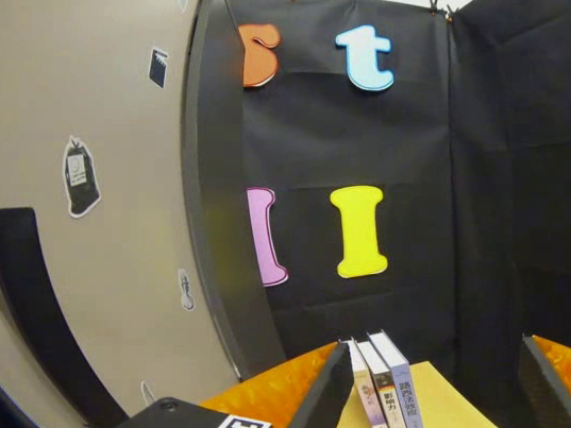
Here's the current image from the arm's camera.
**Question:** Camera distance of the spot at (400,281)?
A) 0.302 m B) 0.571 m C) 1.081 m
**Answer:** C)

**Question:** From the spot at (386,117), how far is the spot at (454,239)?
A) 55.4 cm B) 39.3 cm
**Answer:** A)

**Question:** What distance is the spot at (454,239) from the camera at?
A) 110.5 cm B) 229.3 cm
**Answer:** A)

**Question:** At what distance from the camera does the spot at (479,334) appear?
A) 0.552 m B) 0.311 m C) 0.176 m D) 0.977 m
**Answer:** D)

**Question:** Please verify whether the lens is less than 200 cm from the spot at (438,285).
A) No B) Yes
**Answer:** B)

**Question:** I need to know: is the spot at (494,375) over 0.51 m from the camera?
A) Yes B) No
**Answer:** A)

